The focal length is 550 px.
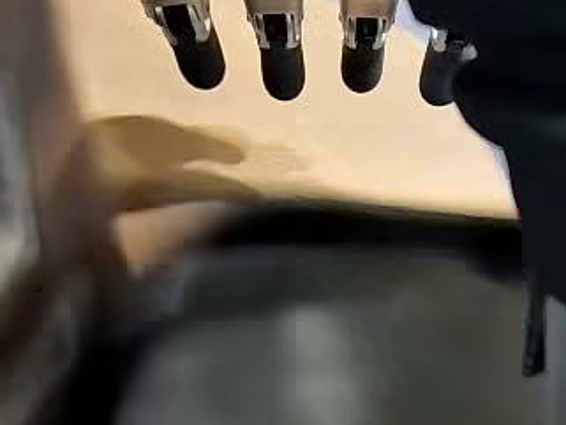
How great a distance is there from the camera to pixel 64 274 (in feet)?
0.57

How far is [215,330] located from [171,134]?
63 millimetres

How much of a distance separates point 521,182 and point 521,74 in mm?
13

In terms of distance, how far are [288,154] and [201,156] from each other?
3.1 cm

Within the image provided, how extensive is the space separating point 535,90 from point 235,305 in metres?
0.13

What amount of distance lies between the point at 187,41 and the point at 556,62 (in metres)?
0.10

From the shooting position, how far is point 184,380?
0.515 feet

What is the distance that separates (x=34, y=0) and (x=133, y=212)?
91 millimetres

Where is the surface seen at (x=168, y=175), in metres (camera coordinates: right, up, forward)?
(-0.035, 0.011, 0.170)

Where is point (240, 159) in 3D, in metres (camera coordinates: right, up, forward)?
(-0.014, 0.018, 0.183)

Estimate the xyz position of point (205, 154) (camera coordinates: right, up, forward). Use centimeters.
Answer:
(-2.5, 1.9, 17.9)

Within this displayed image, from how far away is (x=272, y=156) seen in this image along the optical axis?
188 millimetres

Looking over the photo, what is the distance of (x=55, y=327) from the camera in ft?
0.56

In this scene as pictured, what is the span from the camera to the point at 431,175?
20.9 centimetres

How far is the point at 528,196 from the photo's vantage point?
0.06m

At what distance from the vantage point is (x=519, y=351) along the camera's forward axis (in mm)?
194

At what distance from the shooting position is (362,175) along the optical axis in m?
0.20

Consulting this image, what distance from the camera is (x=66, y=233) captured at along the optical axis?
0.17m
